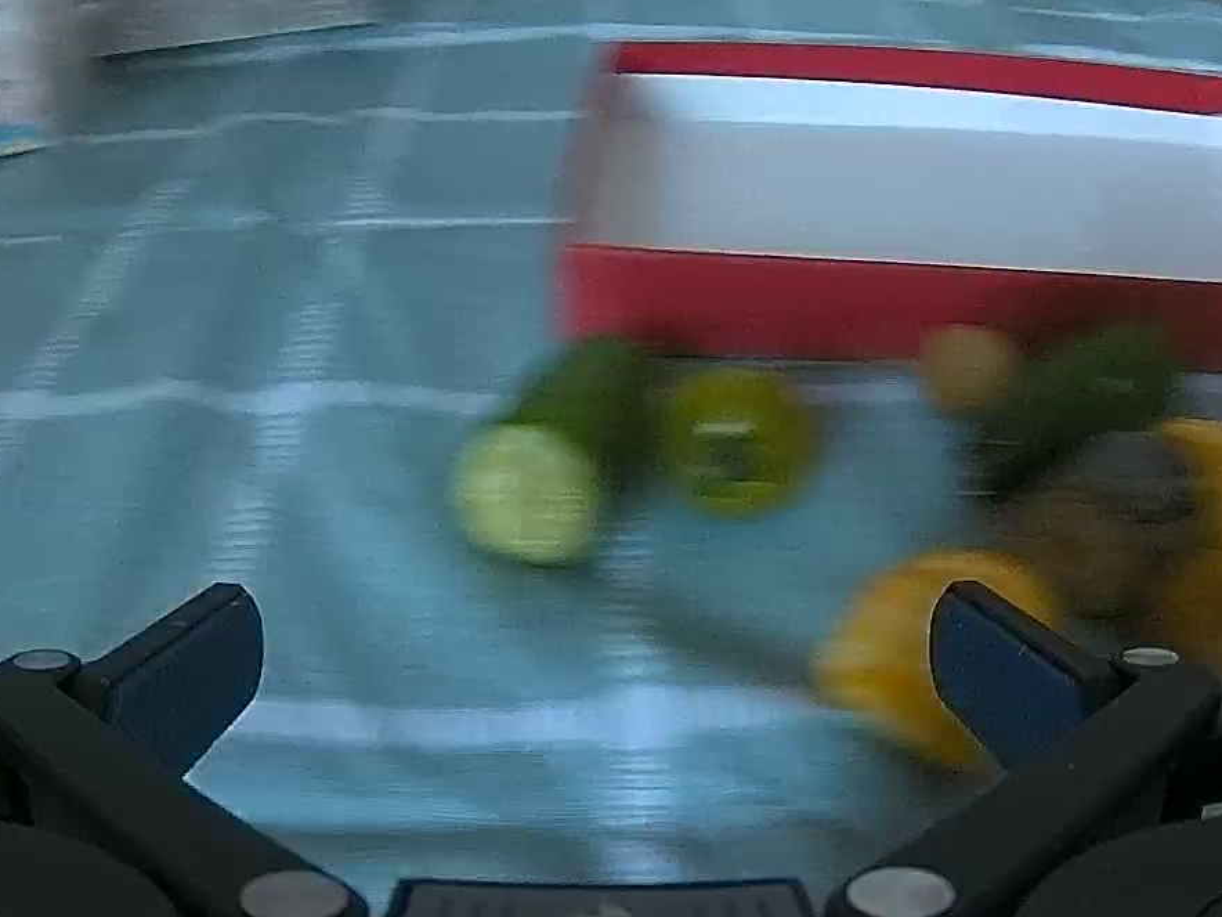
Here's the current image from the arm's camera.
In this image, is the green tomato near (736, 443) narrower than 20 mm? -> no
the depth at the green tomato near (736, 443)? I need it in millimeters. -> 224 mm
